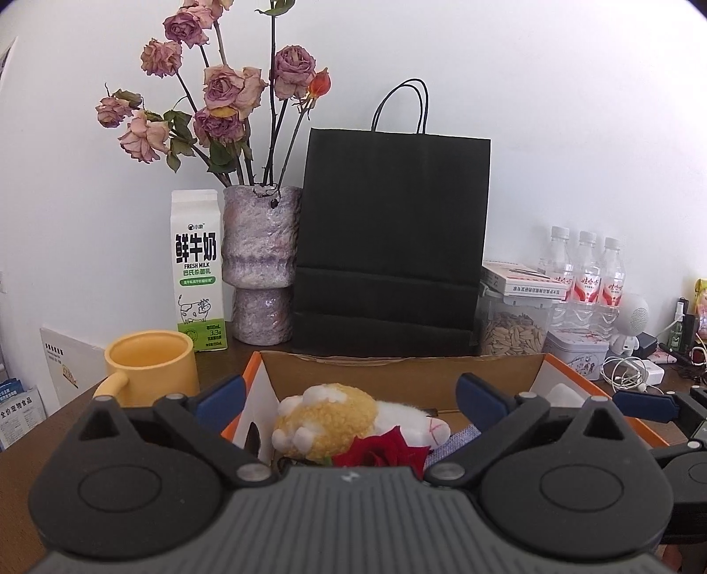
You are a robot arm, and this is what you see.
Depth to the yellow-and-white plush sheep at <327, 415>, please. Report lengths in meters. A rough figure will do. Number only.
0.20
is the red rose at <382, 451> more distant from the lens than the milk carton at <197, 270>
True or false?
false
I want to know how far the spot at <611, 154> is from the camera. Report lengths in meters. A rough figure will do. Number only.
0.44
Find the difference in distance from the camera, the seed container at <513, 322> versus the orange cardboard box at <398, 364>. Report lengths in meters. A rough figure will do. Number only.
0.11
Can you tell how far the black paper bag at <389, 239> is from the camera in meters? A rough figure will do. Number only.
0.43
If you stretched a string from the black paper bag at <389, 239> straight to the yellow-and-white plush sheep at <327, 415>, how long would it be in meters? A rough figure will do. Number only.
0.29
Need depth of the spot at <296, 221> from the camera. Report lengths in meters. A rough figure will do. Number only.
0.47
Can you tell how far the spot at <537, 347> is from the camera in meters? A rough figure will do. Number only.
0.42
